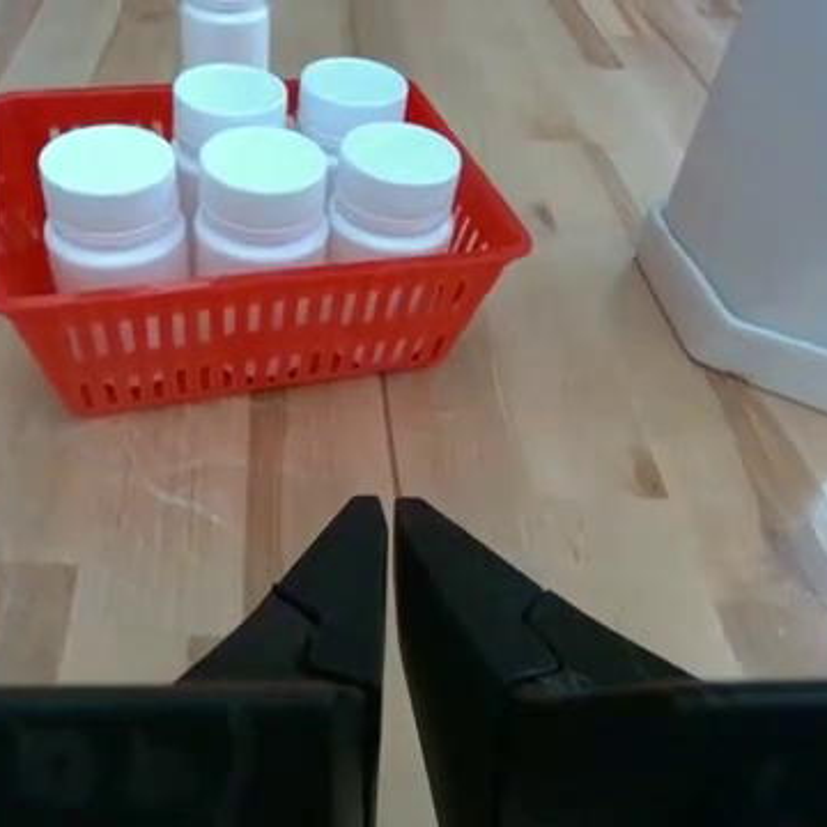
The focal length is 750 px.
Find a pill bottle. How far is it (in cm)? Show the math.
Position in the image: (263, 168)
Endpoints: (201, 202), (322, 202)
Size in pixels = 322 - 201 = 121 px
True size ≈ 3.4 cm
Depth = focal length * true size / size in pixels = 750 * 3.4 / 121 = 21.1 cm
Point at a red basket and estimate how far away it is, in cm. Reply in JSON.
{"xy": [141, 345], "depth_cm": 21.1}
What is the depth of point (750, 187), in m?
0.247
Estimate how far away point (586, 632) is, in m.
0.067
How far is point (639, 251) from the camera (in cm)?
31.6
